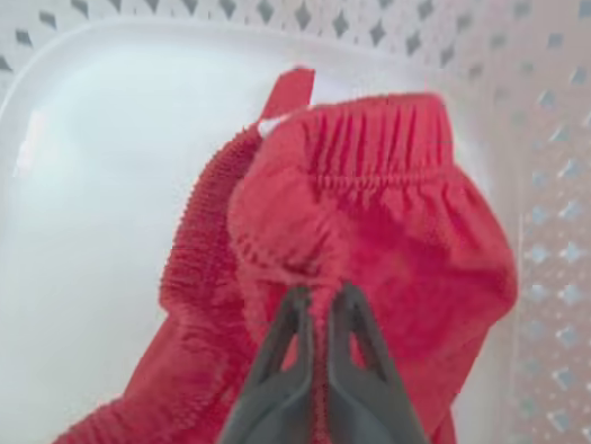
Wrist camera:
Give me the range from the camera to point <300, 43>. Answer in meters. Looks like 0.177 meters.
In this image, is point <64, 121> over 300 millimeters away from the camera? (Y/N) N.
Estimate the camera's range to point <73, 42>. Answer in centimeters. That's 17.3 centimeters.
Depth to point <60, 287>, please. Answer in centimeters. Around 19.2 centimeters.
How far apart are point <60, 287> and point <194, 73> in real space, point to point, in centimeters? The distance is about 8.7 centimeters.
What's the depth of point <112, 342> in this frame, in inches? 7.6 inches or so.
